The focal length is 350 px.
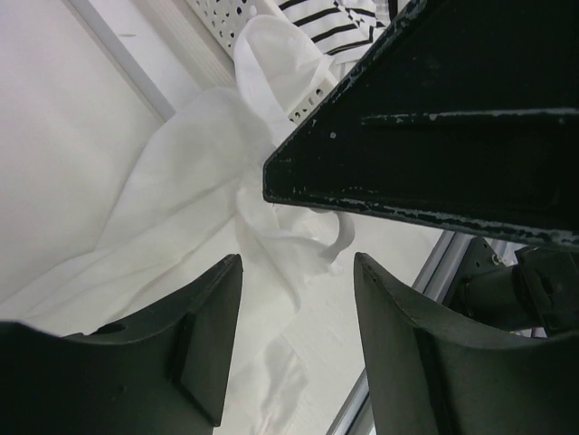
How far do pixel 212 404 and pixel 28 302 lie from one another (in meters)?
0.141

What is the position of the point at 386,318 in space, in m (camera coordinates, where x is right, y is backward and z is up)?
(0.024, -0.093, -0.026)

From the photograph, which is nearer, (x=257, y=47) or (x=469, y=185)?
(x=469, y=185)

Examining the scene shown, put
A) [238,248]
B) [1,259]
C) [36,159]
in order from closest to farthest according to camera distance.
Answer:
[1,259] → [36,159] → [238,248]

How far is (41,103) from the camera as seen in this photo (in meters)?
0.225

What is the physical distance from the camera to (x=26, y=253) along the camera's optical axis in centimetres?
19.1

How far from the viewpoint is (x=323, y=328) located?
0.910 ft

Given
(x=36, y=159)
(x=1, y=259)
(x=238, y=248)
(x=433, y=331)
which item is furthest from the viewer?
(x=238, y=248)

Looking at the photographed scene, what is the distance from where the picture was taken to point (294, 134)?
9.9 centimetres

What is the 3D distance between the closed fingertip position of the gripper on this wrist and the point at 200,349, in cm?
6.7

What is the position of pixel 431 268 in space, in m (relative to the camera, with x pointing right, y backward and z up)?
(0.149, -0.381, -0.055)

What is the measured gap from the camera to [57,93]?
9.18 inches

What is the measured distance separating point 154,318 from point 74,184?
0.177 meters

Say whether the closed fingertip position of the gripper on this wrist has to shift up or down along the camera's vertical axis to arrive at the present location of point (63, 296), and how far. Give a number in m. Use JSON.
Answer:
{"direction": "down", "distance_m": 0.022}

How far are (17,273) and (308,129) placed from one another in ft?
0.603

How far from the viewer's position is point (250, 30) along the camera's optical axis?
0.842 feet

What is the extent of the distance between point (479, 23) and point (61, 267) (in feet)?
0.720

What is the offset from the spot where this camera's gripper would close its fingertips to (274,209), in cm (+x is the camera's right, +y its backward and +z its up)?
(-1.7, -14.5, 2.6)

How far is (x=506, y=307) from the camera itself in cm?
33.2

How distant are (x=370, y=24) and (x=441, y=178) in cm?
35.1

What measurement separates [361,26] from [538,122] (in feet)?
1.099

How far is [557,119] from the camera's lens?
0.066 m

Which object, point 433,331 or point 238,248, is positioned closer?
point 433,331

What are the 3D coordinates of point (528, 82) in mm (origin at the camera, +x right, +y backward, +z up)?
(46, -68, 26)

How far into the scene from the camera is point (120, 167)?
0.238 meters

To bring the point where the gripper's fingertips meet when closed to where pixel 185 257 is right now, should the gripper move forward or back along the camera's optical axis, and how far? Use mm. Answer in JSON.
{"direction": "forward", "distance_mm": 81}

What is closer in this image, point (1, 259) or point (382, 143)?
point (382, 143)
